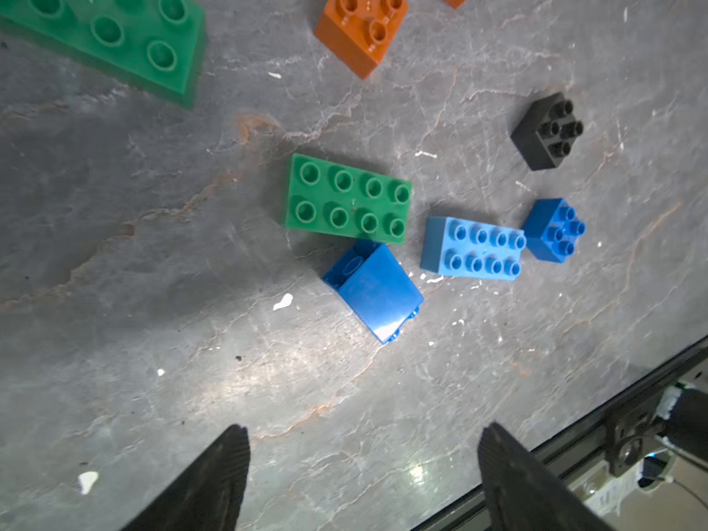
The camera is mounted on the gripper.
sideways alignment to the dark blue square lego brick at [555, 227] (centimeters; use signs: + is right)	13.2
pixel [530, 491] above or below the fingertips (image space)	below
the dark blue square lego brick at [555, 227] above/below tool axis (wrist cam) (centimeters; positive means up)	2.0
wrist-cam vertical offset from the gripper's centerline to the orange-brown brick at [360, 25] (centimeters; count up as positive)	12.0
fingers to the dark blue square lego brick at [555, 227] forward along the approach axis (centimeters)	13.0
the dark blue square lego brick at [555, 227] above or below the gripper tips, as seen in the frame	above
